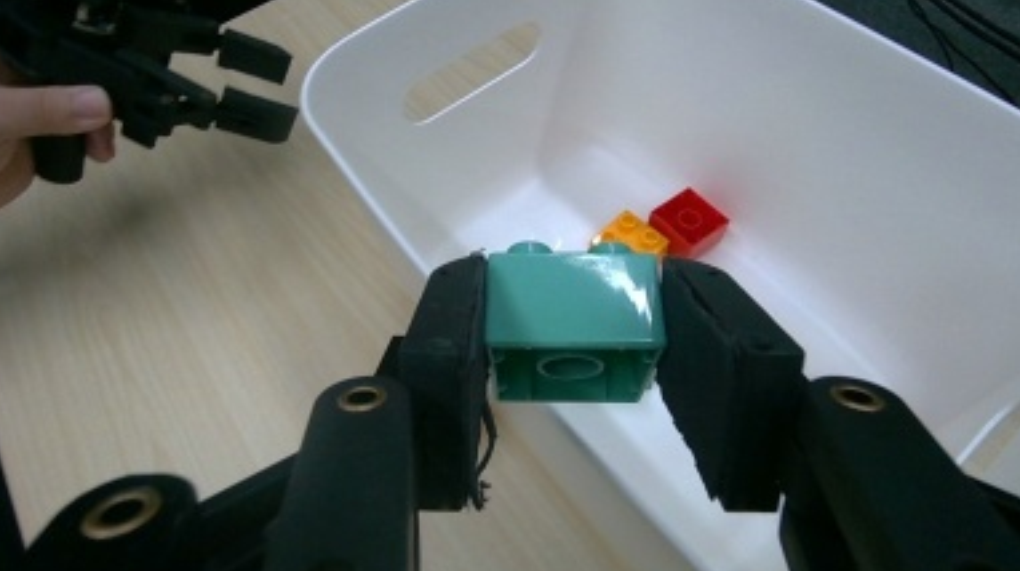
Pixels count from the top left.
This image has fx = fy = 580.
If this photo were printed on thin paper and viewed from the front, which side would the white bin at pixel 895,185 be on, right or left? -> right
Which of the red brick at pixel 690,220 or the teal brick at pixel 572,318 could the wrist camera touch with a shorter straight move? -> the teal brick
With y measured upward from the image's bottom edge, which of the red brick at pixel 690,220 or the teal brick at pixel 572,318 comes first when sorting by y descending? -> the red brick
